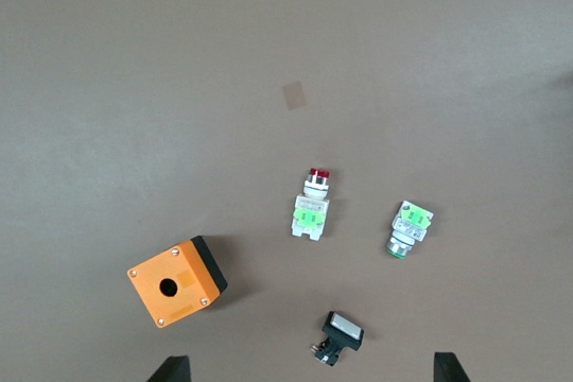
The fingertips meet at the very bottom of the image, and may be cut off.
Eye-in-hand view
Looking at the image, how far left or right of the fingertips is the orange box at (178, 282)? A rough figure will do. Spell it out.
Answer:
left by seventeen centimetres
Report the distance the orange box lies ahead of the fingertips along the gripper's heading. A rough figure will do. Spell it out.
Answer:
twenty-nine centimetres
